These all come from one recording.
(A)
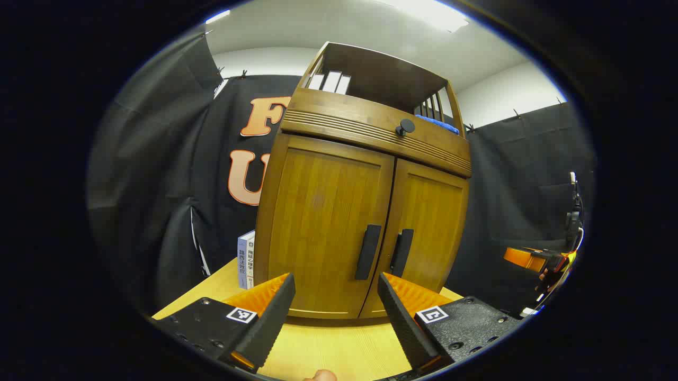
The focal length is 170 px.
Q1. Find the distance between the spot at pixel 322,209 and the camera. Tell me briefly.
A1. 357mm, roughly.

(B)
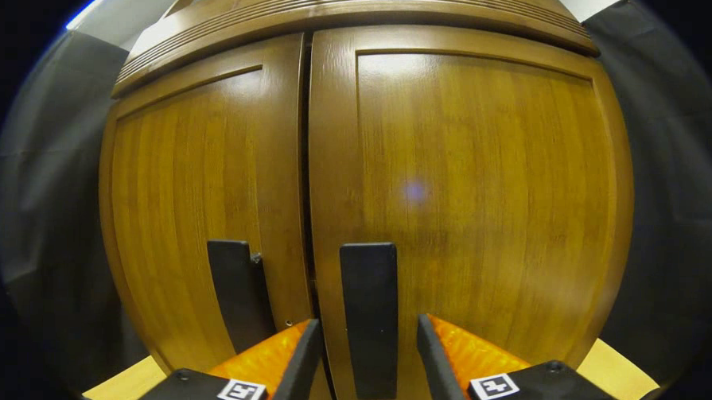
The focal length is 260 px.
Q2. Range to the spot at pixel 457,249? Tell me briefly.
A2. 163mm or so.

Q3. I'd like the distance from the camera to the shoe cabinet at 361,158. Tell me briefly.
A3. 169mm, roughly.

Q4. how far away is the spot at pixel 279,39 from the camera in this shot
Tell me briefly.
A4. The spot at pixel 279,39 sits about 170mm away.

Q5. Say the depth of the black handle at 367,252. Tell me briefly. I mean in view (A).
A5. It's roughly 330mm from the lens.

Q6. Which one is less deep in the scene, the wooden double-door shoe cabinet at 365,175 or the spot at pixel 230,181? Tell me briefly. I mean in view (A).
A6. The wooden double-door shoe cabinet at 365,175 sits closer.

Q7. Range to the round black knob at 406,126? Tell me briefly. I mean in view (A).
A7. Roughly 337mm.

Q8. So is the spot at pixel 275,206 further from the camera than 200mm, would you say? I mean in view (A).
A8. Yes.

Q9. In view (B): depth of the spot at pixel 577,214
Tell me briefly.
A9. Its depth is about 146mm.

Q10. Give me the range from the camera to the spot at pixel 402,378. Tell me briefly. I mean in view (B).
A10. Estimated at 172mm.

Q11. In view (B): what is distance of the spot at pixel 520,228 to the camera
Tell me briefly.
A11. It's 155mm away.

